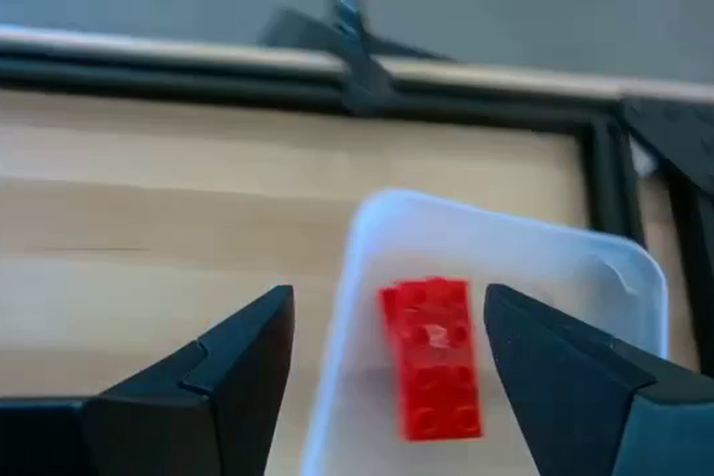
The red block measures 3.3 cm across.
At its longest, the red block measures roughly 6.2 cm.
